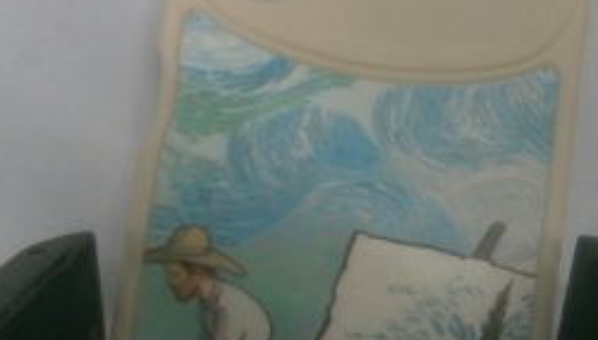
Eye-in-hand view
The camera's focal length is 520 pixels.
Along the camera's viewing axis, point column 300, row 96 is 0.089 metres out.
The vector from point column 261, row 262 to point column 450, row 334 has a length of 0.033 metres.
The segment joining point column 300, row 96 and point column 580, row 295 has a length of 0.056 metres.
A string stretched from point column 508, row 27 to point column 448, row 288 would measure 0.047 metres.
In camera coordinates, point column 508, row 27 has a depth of 0.095 metres.
In camera coordinates, point column 450, row 334 has a depth of 0.083 metres.
Point column 403, row 288 is at a depth of 0.084 metres.
